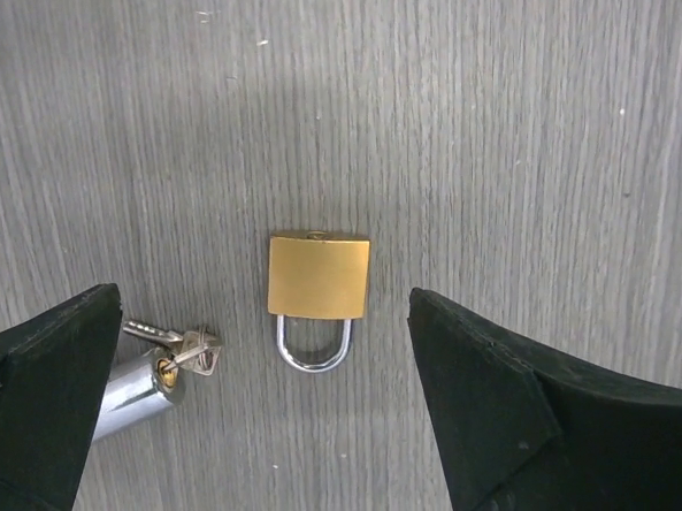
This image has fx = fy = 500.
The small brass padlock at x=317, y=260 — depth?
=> 182 mm
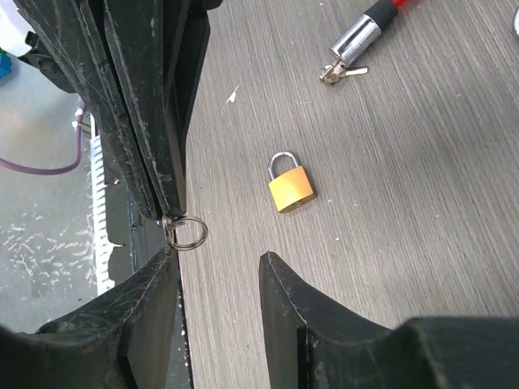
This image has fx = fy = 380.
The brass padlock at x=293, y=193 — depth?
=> 344 mm
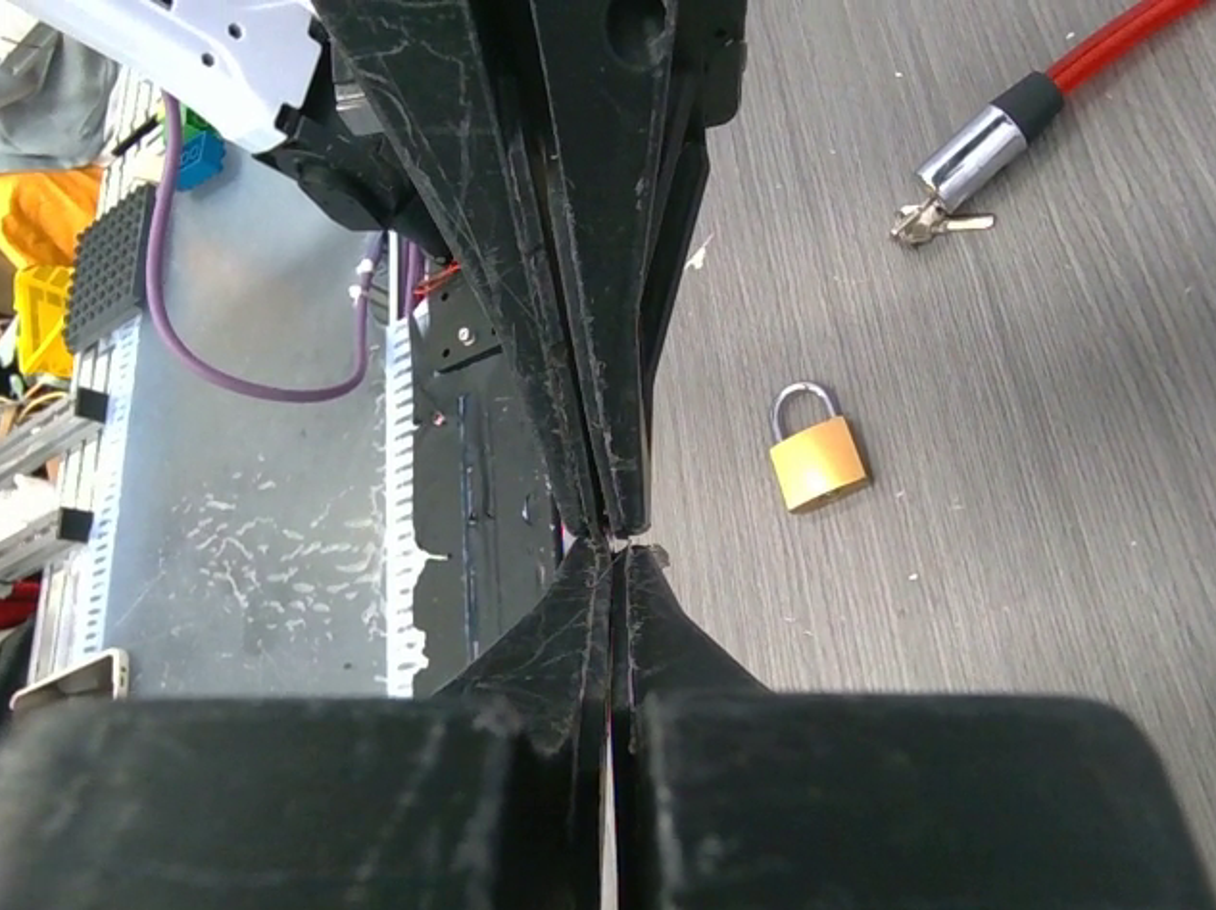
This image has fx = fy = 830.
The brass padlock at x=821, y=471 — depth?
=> 350 mm
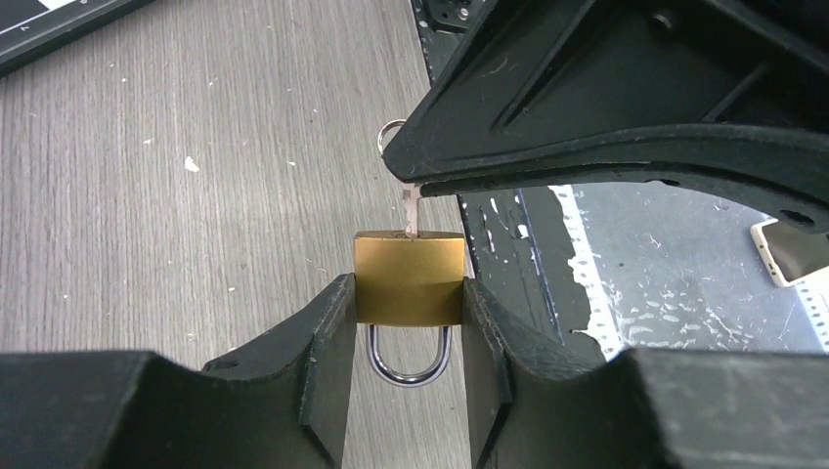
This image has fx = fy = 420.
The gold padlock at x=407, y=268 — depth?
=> 142 mm
